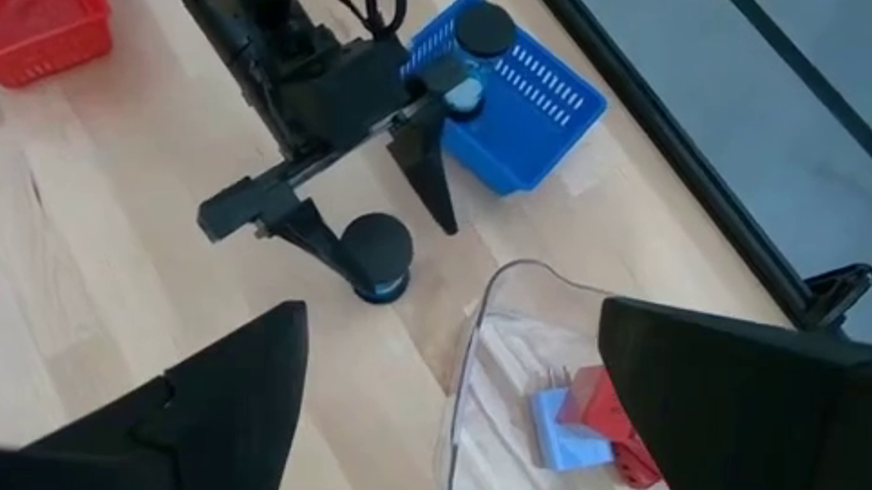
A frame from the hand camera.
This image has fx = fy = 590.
Tell me if the tool tip is pointed at the blue basket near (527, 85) with no more than 2 in of miss.
Options: No | Yes
Answer:
No
Tell me if the tool tip is pointed at the black spool with no more than 1.3 in of miss.
Options: No | Yes
Answer:
No
how far ahead along the gripper direction is the blue basket
Options: 32.4 in | 9.2 in | 17.3 in
Answer:
17.3 in
